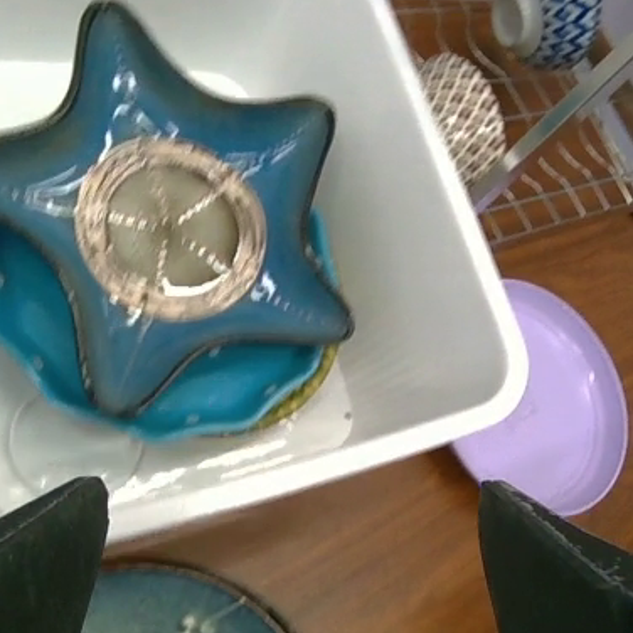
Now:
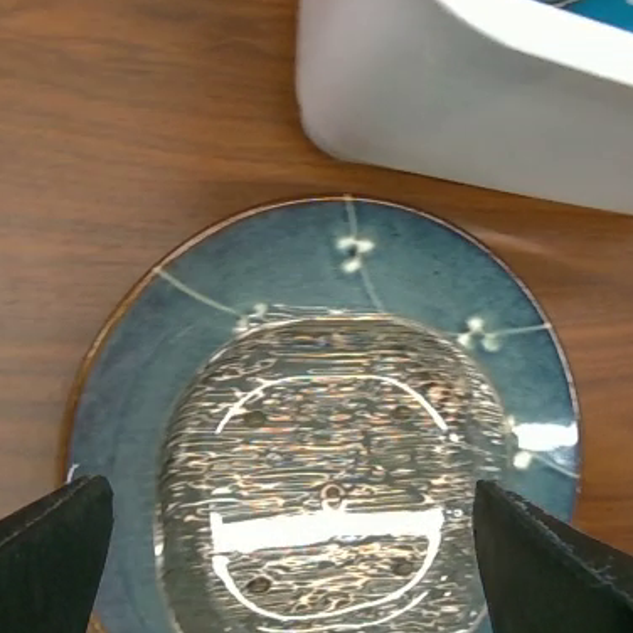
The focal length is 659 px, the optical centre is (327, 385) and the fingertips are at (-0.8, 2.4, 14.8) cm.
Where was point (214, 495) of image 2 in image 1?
out of view
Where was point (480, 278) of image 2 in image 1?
[177, 590]
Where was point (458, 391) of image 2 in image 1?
out of view
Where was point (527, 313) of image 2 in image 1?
[224, 599]
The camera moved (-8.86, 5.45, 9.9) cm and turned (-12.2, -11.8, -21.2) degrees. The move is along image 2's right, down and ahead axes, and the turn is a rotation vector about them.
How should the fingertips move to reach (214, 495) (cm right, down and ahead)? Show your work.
Match in image 1: out of view, so can't triangulate
Depth ≈ 23.7 cm
Right of the camera = (x - centre x) * depth / focal length = (214 - 327) * 23.7 / 659 = -4.1 cm
Down from the camera = (y - centre y) * depth / focal length = (495 - 385) * 23.7 / 659 = 4.0 cm
Offset = (right, down, depth) - fingertips = (-4.1, 4.0, 23.7) - (-0.8, 2.4, 14.8) = (-3.3, 1.6, 8.9) cm
Would closing now pinch that exact spot? no
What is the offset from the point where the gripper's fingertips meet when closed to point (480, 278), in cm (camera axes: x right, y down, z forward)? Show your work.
Match in image 1: (177, 590)
Lens distortion: small
With the camera's turn undone = (177, 590) rotated by (12.2, 11.8, 21.2) degrees = (281, 403)
Disparity in x = 281 - 480 = -199 px
Pixels from centre = 281 - 327 = -46 px
Depth = (focal length * move right - pixels from centre * move ahead) / disparity = (659 * (-8.86) - (-46) * 9.9) / (-199) = (-5838.74 - (-455.4)) / (-199) = -5383.34 / (-199) = 27.1 cm
Right of the camera = (x - centre x) * depth / focal length = (480 - 327) * 27.1 / 659 = 6.3 cm
Down from the camera = (y - centre y) * depth / focal length = (278 - 385) * 27.1 / 659 = -4.4 cm
Offset = (right, down, depth) - fingertips = (6.3, -4.4, 27.1) - (-0.8, 2.4, 14.8) = (7.1, -6.8, 12.3) cm
Would closing now pinch that exact spot? no
